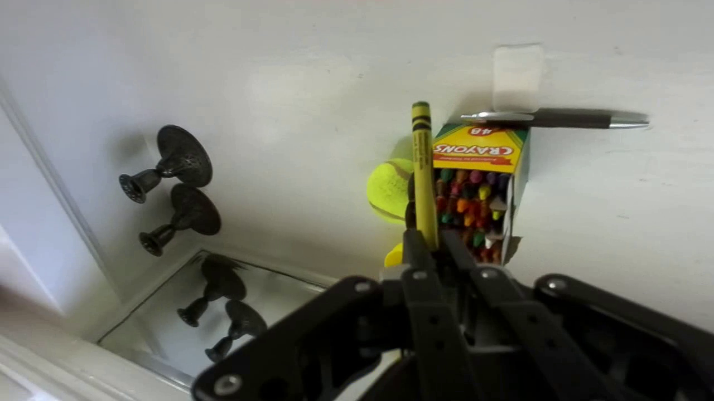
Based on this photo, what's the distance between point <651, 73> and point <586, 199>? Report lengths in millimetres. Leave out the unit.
112
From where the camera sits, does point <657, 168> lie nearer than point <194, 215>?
Yes
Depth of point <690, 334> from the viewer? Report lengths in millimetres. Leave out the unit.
98
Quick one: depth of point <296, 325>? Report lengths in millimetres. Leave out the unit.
102
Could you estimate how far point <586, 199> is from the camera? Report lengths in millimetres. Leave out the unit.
355
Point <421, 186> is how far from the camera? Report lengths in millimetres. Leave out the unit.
173
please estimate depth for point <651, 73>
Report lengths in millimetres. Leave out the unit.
285
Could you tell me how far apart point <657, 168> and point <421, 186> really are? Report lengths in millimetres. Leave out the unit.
250
